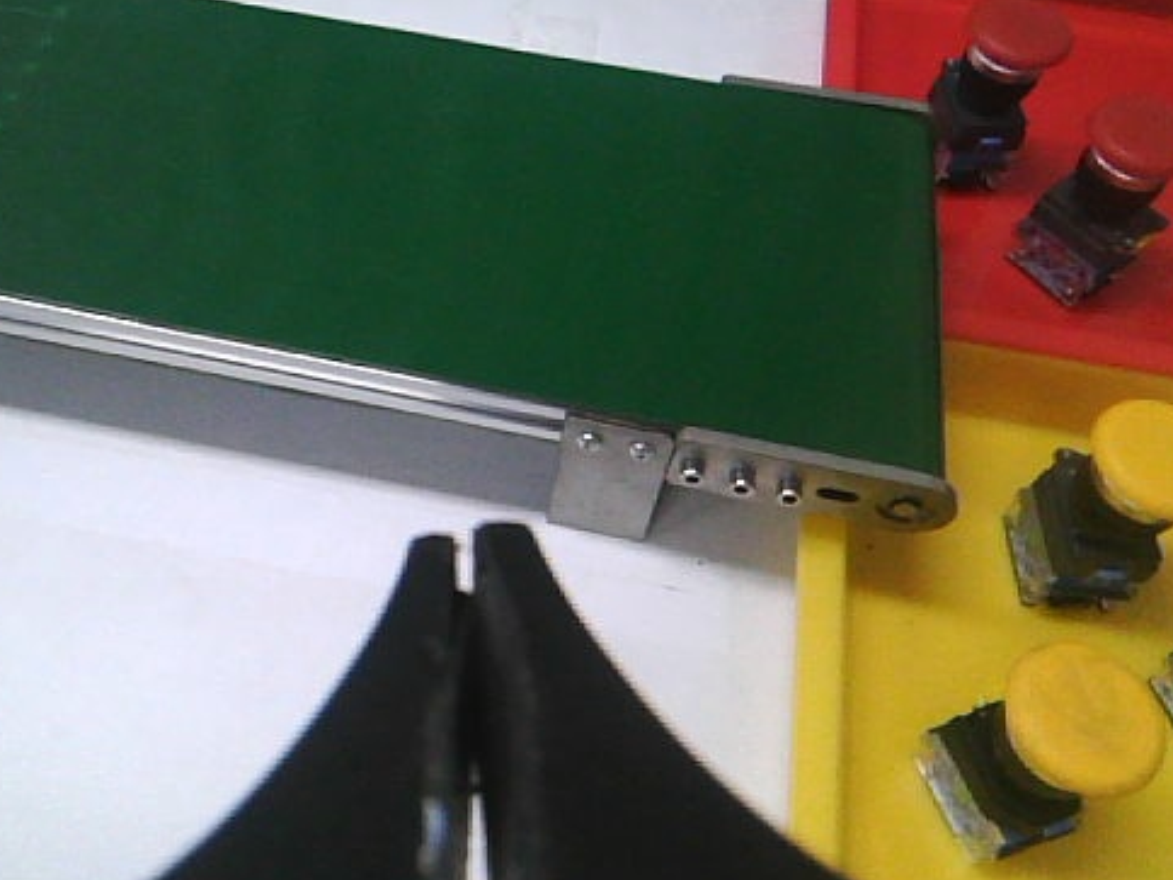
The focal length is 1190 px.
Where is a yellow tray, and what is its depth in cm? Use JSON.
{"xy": [912, 621], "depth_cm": 38.9}
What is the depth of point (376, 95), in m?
0.428
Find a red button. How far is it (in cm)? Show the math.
Position in the image: (1019, 32)
Endpoints: (970, 33), (1072, 33)
Span in pixels = 1072 − 970 = 102 px
Real span ≈ 3.6 cm
Distance from the camera = focal length × real span ÷ span in pixels = 1190 × 3.6 ÷ 102 = 42.0 cm
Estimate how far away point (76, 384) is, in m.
0.437
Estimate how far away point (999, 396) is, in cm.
42.8
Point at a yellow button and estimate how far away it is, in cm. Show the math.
Position in the image: (1084, 723)
Endpoints: (1051, 784), (1113, 661)
Span in pixels = √((1113 − 1051)² + (784 − 661)²) = 138 px
Real span ≈ 3.6 cm
Distance from the camera = focal length × real span ÷ span in pixels = 1190 × 3.6 ÷ 138 = 31.0 cm
